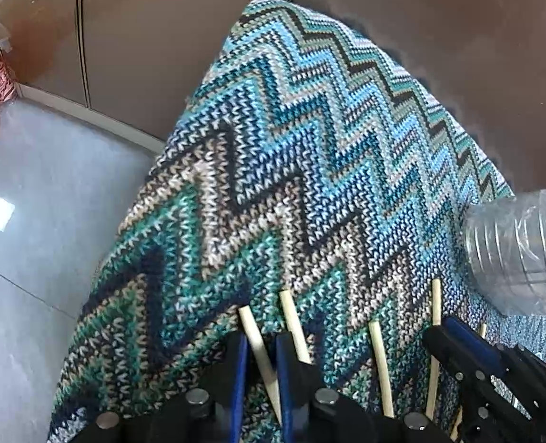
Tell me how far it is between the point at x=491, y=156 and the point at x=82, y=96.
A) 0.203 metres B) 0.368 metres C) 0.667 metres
C
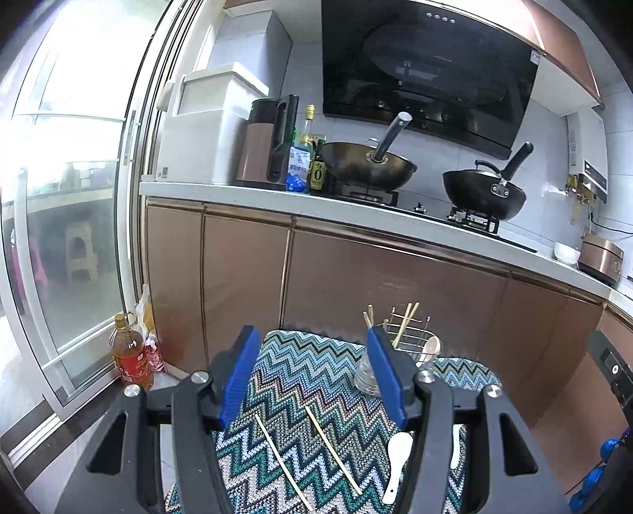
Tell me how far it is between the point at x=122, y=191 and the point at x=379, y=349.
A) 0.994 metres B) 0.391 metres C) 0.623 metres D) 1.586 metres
A
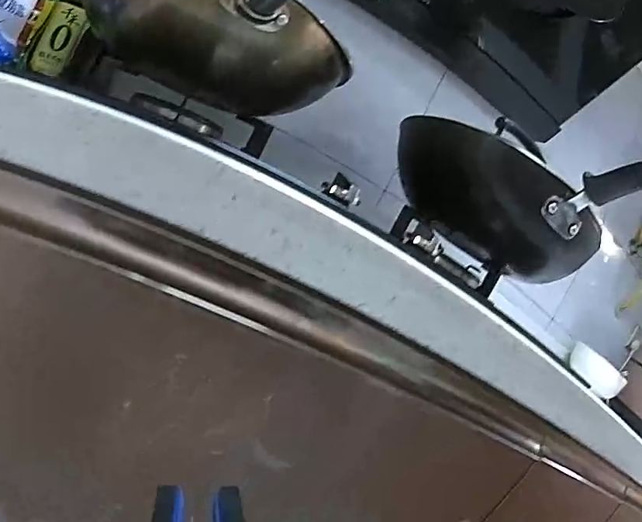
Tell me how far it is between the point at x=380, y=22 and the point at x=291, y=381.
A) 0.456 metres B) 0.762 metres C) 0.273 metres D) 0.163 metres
B
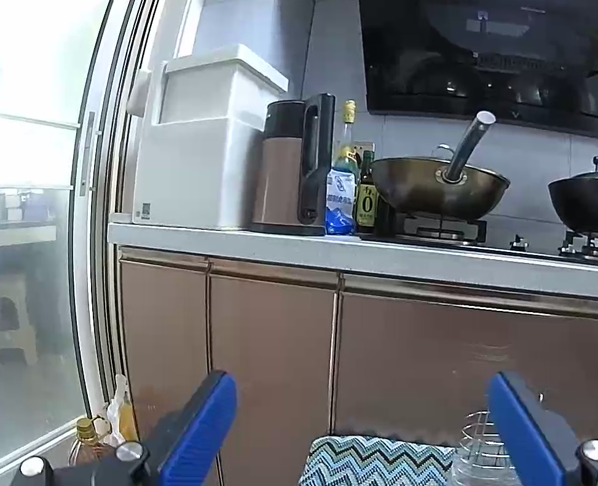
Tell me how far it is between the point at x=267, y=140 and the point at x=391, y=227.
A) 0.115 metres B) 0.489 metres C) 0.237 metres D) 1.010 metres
B
